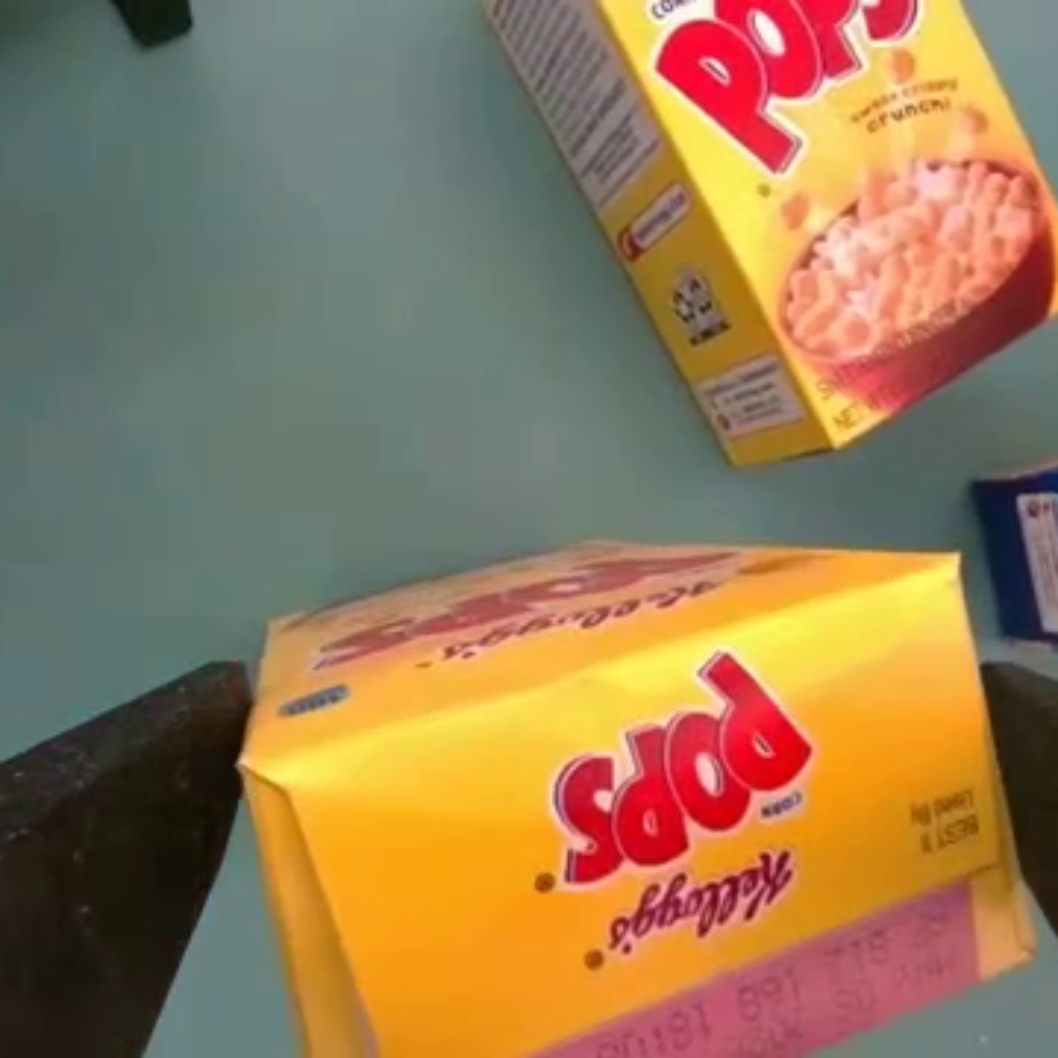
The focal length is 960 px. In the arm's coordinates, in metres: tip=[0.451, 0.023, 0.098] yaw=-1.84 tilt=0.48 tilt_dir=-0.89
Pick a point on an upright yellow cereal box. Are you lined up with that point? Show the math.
Upright yellow cereal box: pixel (624, 809)
Going straight down, the gripper lands at: (616, 704)
Error right in the picture ≈ -0.009 m
Error up in the picture ≈ -0.006 m
Picture right, in the arm's axes = (cos(yaw), sin(yaw)) = (cos(-1.84), sin(-1.84)) = (-0.266, -0.964)
Picture up, in the arm's axes = (-sin(yaw), cos(yaw)) = (0.964, -0.266)
Move = error right × picture right + error up × picture up = -0.009 × (-0.266, -0.964) + (-0.006) × (0.964, -0.266) = (-0.003, 0.010) m
Target = tip + move = (0.451, 0.023) + (-0.003, 0.010) = (0.448, 0.033) m
Distance to move = √((-0.003)² + 0.010²) = 0.010 m
Lined up (within 0.02 m)? 0.010 < 0.02, so yes
